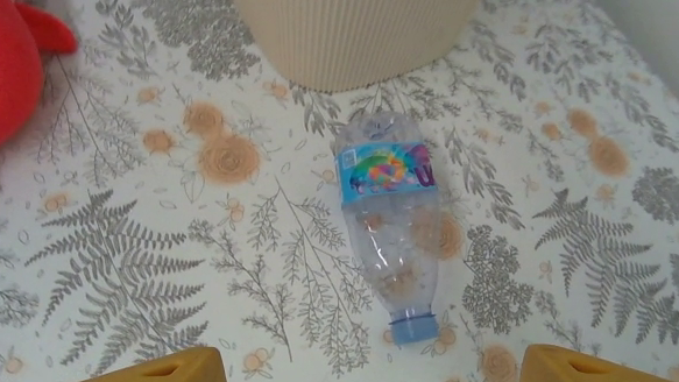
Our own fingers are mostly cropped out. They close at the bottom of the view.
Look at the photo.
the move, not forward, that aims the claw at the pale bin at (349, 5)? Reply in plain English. 1.5 cm to the left and 5.4 cm up, roughly.
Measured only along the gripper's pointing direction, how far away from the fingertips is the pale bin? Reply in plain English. The pale bin: 26.8 cm.
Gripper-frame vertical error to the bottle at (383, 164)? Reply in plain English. In the gripper's own frame, the vertical correction needed to align with the bottle at (383, 164) is 4.6 cm down.
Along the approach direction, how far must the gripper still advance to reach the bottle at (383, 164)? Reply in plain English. About 22.8 cm, forward only.
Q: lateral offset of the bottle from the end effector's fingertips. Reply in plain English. That's 0.9 cm to the right.
